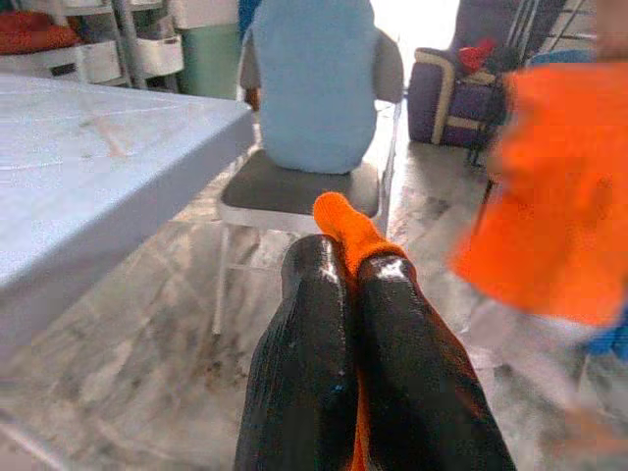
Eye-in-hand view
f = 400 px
Which sits in front relative to the camera, the spot at pixel (589,364) or the spot at pixel (179,116)? Answer: the spot at pixel (179,116)
Please tell me the depth of the spot at pixel (196,140) as seen from the camera. Use cm. Answer: 35.5 centimetres
Determine the additional camera distance of the spot at pixel (67,430) over the spot at pixel (392,312). Use cm. Answer: 79.7 centimetres
